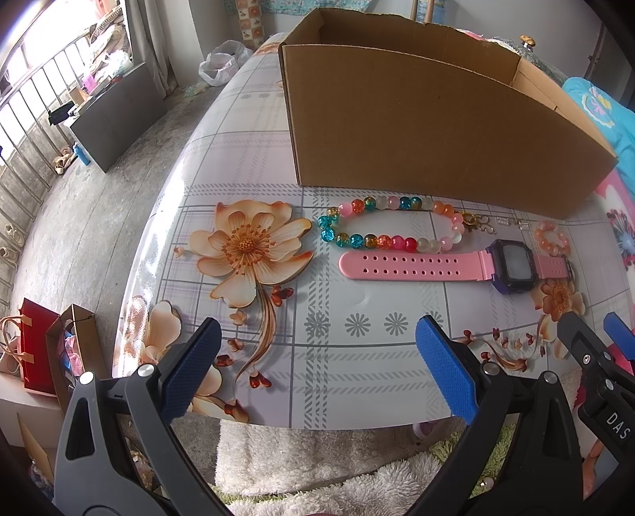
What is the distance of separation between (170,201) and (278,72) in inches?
10.71

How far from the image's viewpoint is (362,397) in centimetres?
12.3

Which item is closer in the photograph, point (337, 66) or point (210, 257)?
point (337, 66)

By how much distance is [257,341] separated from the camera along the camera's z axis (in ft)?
0.450

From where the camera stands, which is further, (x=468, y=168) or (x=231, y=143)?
(x=231, y=143)

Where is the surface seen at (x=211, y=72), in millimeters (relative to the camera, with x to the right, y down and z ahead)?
(-694, -1162, 1132)

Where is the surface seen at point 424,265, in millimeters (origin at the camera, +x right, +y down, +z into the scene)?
(72, 9, 155)

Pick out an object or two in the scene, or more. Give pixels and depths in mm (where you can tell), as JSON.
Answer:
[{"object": "small gold clasp", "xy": [474, 222], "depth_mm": 170}, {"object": "open brown cardboard box", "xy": [432, 131], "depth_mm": 125}, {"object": "multicoloured glass-bead bracelet", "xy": [381, 228]}, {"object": "red paper bag", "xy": [34, 349]}, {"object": "floral-print glossy tabletop", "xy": [246, 167], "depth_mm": 201}]

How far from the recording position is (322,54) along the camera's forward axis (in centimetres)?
9.1

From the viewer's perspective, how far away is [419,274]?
6.02 inches

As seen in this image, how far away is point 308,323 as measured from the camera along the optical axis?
0.470ft

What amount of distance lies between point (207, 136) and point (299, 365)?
9.56 inches

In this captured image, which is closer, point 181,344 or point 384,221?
point 181,344

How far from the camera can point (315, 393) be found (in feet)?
0.407

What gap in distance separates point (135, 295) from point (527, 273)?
30.3cm

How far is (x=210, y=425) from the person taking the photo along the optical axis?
1.448 feet

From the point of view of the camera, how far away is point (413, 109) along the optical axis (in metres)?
0.114

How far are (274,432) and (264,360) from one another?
6.9 cm
